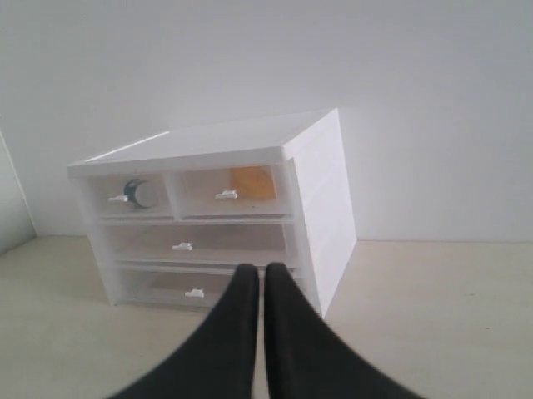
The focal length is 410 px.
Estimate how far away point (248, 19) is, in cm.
67.3
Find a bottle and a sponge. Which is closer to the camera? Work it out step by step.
Bottle: at (139, 194), depth ≈ 57.5 cm
Sponge: at (251, 184), depth ≈ 50.2 cm
Depths: 50.2 < 57.5
Closer to the camera: sponge
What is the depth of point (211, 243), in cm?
55.7
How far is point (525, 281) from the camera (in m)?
0.55
